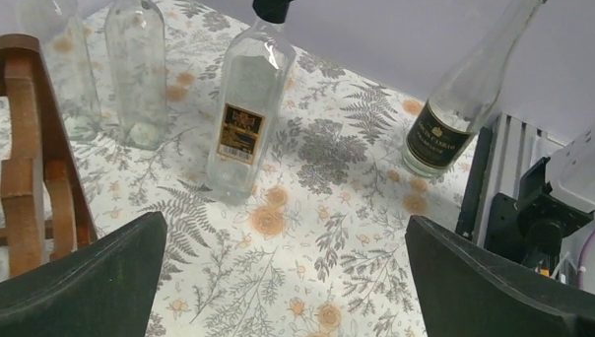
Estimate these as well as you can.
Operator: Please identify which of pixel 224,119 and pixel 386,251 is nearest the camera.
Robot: pixel 224,119
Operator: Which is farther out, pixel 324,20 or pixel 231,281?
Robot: pixel 324,20
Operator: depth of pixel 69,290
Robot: 8.3 centimeters
